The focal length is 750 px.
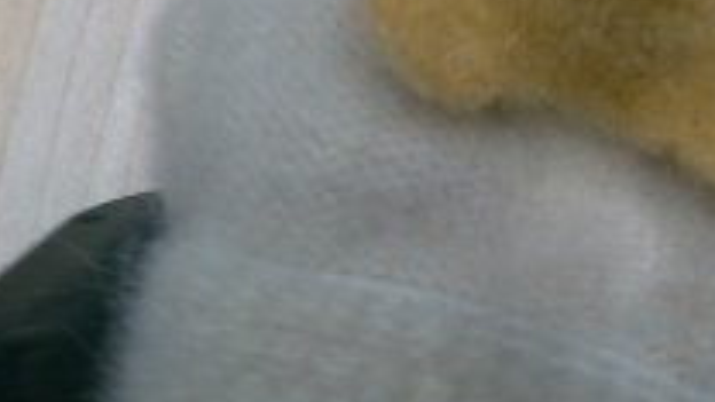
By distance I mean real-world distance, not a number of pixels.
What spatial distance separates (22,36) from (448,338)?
0.306ft

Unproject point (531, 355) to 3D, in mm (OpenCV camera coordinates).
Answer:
(12, 11, 50)

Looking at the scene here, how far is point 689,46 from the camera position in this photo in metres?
0.050

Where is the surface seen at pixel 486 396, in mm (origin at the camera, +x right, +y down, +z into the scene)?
(9, 13, 50)

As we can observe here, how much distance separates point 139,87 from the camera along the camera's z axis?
11.4 cm

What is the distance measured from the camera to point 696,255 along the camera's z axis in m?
0.051

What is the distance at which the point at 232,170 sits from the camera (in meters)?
0.061

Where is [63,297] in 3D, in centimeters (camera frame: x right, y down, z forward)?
(-2.5, 0.9, 6.8)

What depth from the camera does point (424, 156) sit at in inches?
2.11

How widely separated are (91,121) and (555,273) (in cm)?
8.2

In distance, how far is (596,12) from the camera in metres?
0.050

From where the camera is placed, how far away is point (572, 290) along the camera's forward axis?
2.02 inches

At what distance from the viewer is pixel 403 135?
0.054 meters

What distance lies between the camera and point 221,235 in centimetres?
6.0

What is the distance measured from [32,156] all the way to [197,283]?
6.4cm

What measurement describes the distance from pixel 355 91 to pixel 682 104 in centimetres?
2.4

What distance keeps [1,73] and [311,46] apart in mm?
74

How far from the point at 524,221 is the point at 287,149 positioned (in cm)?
1.9
